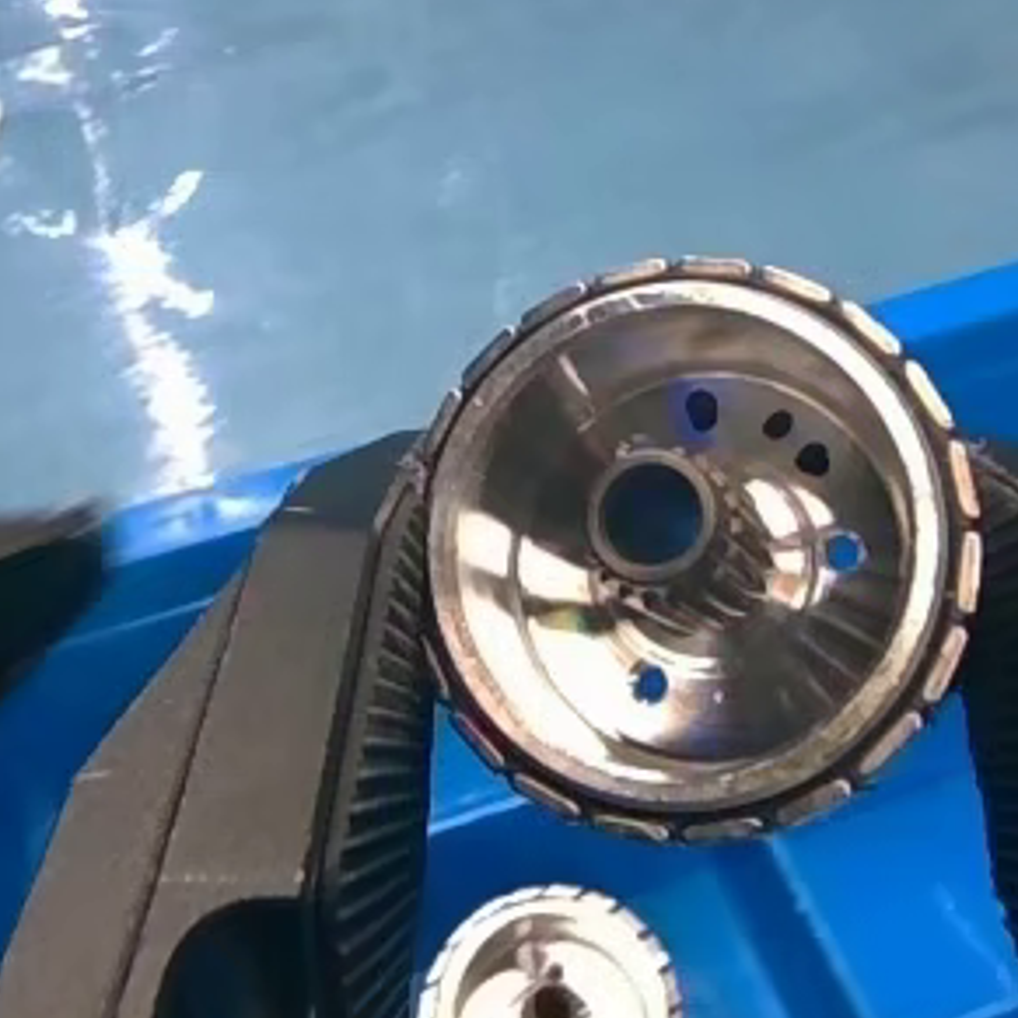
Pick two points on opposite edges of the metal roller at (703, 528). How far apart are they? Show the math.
Physical size ~ 4.0 cm
Endpoints: (694, 260), (715, 837)
Size in pixels = sqrt((715 - 694)**2 + (837 - 260)**2) = 577 px
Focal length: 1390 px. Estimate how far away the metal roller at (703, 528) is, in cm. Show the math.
Distance = focal length * physical size / size in pixels = 1390 * 4.0 / 577 = 9.6 cm
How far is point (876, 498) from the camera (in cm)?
9.2
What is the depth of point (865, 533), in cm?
9.1
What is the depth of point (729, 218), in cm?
39.7
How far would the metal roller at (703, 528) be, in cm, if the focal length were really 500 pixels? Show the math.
Distance = focal length * physical size / size in pixels = 500 * 4.0 / 577 = 3.5 cm
